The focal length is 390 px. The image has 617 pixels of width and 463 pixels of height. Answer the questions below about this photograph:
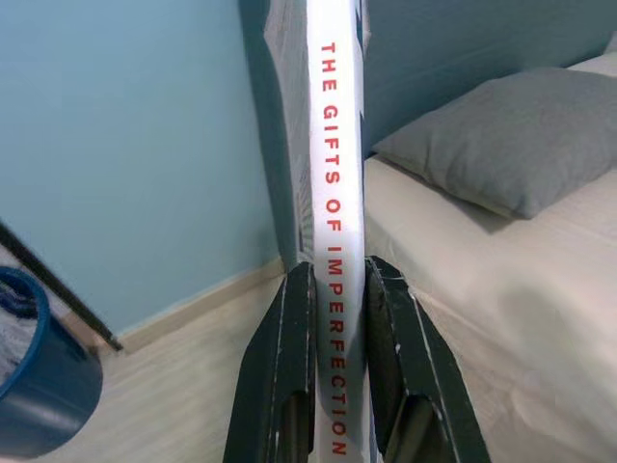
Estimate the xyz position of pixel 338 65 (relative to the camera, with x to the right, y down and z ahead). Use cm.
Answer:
(0.6, -3.9, 9.2)

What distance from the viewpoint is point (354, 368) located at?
9.2cm

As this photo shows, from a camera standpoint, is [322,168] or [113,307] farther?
[113,307]

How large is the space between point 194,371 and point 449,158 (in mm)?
684

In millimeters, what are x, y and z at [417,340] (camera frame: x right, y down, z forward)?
(19, 20, 73)

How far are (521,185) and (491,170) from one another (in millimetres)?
40

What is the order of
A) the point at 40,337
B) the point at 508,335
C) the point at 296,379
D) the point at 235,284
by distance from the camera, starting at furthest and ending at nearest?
1. the point at 235,284
2. the point at 40,337
3. the point at 508,335
4. the point at 296,379

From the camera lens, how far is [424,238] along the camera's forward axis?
0.545 metres

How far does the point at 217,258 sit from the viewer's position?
0.850 meters

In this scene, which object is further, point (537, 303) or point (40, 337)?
point (40, 337)

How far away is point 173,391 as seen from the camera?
0.845 m

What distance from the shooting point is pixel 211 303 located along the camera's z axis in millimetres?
933

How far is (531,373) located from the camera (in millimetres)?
404

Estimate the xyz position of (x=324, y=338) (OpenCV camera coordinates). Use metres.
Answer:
(0.003, 0.024, 0.092)

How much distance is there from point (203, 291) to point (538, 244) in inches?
26.60

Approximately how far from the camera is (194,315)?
0.928 meters

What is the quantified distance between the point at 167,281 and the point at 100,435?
335 mm

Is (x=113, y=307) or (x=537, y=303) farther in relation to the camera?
(x=113, y=307)

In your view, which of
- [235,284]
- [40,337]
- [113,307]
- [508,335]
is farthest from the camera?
[235,284]

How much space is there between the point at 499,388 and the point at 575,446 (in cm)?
7.8

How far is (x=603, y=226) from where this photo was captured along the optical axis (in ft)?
1.717

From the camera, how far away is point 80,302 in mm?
758

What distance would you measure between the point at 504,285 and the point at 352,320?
44.6cm
